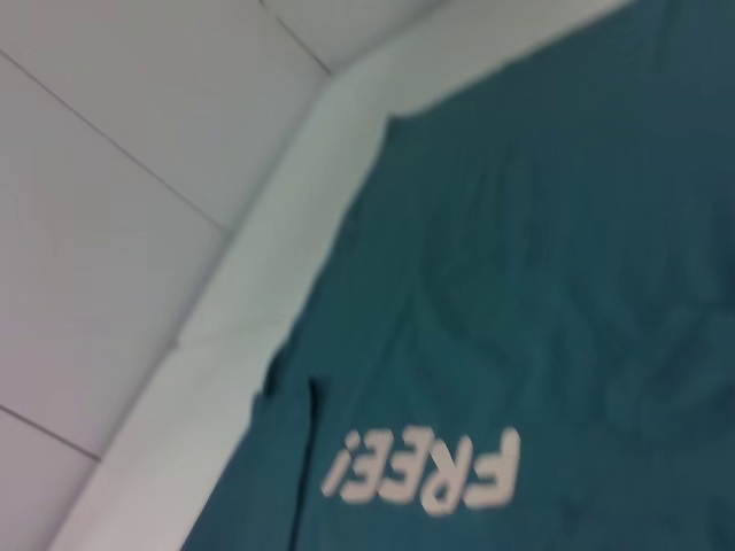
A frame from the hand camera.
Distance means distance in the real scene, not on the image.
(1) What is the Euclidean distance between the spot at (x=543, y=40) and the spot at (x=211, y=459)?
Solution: 55.4 cm
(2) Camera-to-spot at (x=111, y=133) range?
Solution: 102.5 cm
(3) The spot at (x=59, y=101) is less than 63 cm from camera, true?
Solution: no
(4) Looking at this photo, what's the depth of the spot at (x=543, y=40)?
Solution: 74.9 cm
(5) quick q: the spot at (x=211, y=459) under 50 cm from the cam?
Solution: no
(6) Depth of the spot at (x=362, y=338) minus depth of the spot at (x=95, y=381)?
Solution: -31.8 cm
